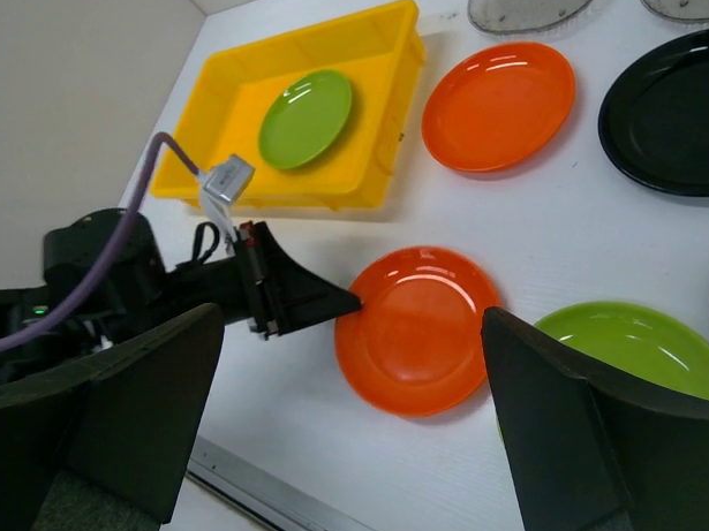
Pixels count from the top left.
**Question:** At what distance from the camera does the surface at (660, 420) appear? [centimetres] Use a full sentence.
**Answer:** The depth of the surface at (660, 420) is 5.8 centimetres.

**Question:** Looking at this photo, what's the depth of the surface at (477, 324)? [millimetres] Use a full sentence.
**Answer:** The estimated depth of the surface at (477, 324) from the camera is 377 millimetres.

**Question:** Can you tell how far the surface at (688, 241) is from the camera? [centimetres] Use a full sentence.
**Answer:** From the lens, the surface at (688, 241) is about 32.0 centimetres away.

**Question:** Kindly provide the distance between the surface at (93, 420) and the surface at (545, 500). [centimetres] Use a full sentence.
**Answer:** The surface at (545, 500) lies at a distance from the surface at (93, 420) of about 9.2 centimetres.

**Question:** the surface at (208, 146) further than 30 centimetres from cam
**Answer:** Yes

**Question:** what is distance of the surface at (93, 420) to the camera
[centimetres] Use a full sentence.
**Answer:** The surface at (93, 420) lies at roughly 8.3 centimetres from the camera.

